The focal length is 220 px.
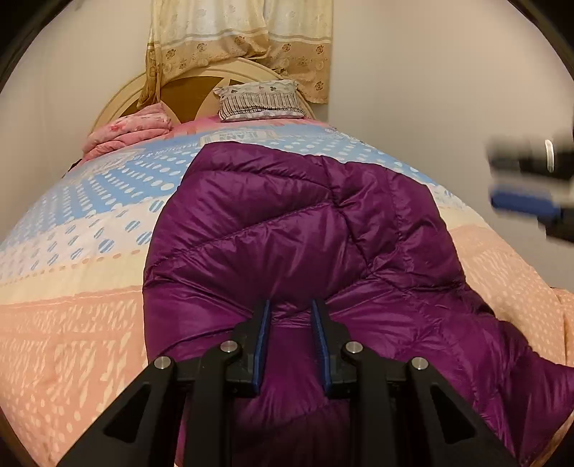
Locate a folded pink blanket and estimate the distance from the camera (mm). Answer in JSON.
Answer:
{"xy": [129, 133], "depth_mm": 815}

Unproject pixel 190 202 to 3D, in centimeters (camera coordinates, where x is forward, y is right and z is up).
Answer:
(14.1, -6.7, 3.1)

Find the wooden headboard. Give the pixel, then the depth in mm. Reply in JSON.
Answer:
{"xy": [187, 86], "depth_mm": 1055}

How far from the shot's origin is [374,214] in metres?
0.145

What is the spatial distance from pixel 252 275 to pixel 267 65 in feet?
5.345

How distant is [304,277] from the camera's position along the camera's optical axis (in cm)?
13.5

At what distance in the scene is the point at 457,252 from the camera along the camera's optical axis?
0.266 m

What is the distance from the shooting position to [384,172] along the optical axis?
6.14 inches

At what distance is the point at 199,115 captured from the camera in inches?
48.11

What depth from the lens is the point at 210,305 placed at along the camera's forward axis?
120 millimetres

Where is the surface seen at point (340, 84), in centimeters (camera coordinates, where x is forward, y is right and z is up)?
(132.3, 40.7, 124.0)

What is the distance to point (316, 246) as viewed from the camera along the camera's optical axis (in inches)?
5.37

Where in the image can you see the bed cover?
(72, 323)

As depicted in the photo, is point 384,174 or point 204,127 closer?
point 384,174

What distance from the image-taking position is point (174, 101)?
43.00 inches

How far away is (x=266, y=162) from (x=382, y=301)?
0.403ft

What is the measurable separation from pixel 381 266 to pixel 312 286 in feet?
0.168

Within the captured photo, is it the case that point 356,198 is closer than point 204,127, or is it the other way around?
point 356,198

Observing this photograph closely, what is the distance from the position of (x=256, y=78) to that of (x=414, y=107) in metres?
1.103

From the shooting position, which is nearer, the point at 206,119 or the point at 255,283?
the point at 255,283

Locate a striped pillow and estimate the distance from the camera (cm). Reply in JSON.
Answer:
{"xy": [258, 101], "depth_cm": 112.6}
